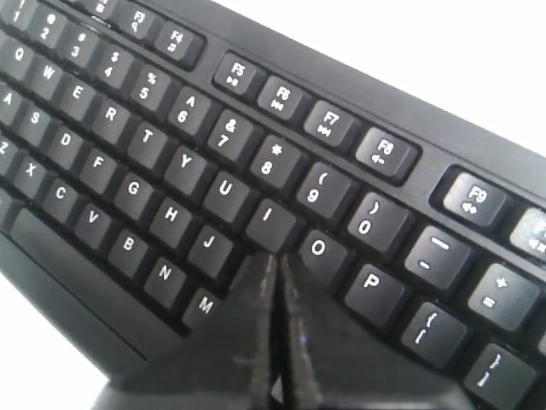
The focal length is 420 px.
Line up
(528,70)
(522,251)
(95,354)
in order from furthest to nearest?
1. (95,354)
2. (528,70)
3. (522,251)

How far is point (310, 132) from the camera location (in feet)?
0.447

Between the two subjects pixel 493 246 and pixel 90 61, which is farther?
pixel 90 61

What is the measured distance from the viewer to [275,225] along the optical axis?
13.9cm

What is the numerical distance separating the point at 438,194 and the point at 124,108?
11.6 cm

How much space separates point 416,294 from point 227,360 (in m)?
0.078

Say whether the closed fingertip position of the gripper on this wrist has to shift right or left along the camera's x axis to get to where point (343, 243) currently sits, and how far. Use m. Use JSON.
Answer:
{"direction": "right", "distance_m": 0.021}

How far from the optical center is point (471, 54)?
14.6 centimetres

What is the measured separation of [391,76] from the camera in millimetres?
151

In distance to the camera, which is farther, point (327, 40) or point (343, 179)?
point (327, 40)

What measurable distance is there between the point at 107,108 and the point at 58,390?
0.126 metres

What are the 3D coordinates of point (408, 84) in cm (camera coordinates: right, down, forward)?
(4.8, -3.7, 14.9)

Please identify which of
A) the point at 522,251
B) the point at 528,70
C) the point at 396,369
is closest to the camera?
the point at 396,369

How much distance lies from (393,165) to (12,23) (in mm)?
173

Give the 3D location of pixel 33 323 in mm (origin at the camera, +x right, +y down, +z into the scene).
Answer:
(-109, 61, 193)

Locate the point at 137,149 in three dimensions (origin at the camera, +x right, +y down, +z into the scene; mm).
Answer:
(-51, -15, 159)

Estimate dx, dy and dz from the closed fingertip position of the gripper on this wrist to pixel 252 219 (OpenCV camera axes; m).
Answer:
(-0.008, -0.023, 0.021)

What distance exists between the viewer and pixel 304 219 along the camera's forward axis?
0.138 metres

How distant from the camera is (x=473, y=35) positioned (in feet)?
0.479

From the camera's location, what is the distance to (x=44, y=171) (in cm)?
17.3

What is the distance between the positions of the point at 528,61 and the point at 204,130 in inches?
4.40

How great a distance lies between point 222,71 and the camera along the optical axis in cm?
14.9

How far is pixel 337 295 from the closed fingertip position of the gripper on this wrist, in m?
0.022

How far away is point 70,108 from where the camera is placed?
0.170 meters

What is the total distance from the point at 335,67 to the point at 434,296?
7.7cm

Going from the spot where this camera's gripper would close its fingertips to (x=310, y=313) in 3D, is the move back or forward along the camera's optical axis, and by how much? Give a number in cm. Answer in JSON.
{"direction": "back", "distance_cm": 3.8}

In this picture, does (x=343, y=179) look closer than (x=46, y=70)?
Yes
